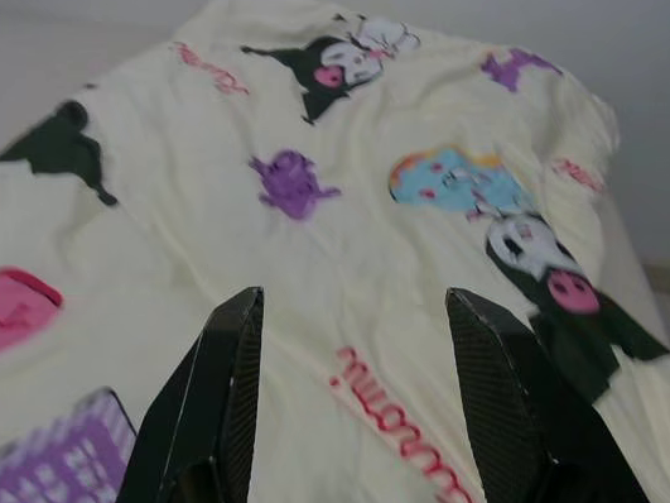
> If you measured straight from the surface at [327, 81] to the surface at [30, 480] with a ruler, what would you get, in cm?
About 56.8 centimeters, straight-line.
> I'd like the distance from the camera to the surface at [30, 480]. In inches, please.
Roughly 10.5 inches from the viewpoint.
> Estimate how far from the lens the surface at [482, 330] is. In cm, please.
The surface at [482, 330] sits about 9.4 centimeters away.
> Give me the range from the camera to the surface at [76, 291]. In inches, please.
14.1 inches.
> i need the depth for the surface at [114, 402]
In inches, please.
The camera is 12.1 inches from the surface at [114, 402].
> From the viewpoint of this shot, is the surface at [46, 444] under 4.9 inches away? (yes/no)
no
